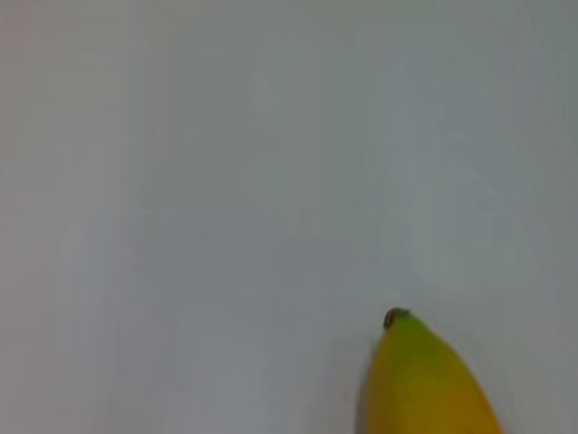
**Question:** what is distance of the spot at (353, 98) to the camera
Answer in centimeters. Number only.
**Answer:** 30.3

**Question:** closest to cam between the spot at (449, 284) and the spot at (276, 11)?
**Answer:** spot at (449, 284)

**Question:** distance camera the spot at (415, 40)
Answer in centimeters. Number only.
**Answer:** 32.4

